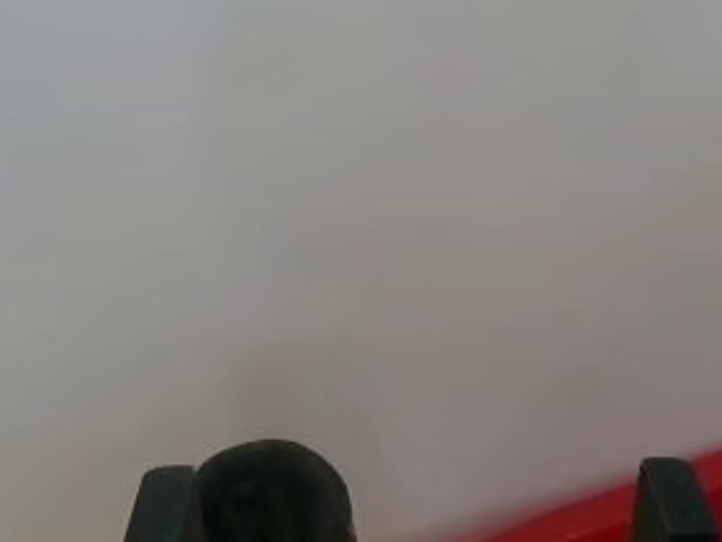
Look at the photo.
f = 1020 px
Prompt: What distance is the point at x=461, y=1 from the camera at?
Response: 25.4 cm

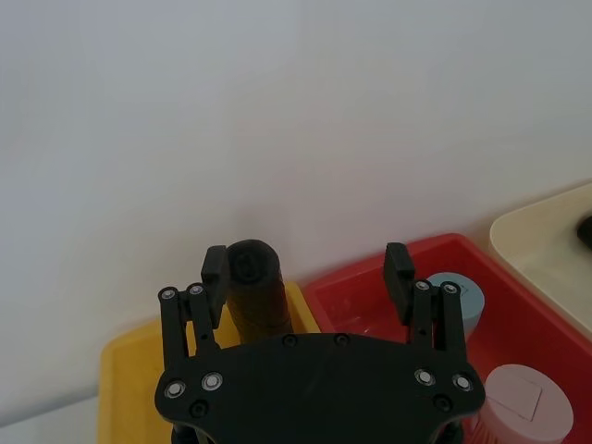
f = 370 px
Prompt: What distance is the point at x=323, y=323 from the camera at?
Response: 32.7 cm

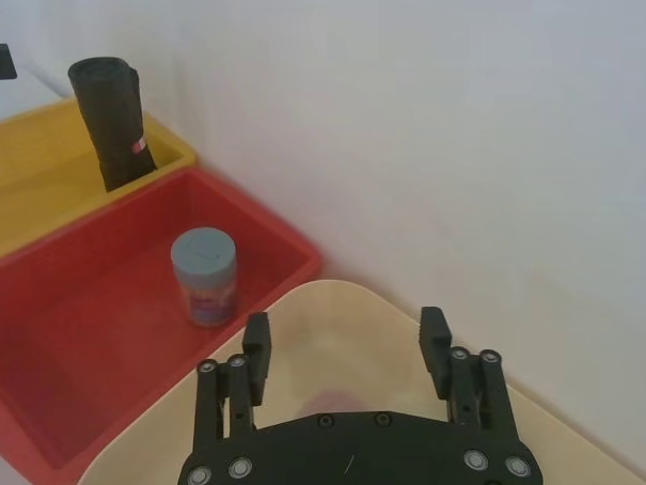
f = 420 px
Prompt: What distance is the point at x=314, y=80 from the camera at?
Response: 28.8 cm

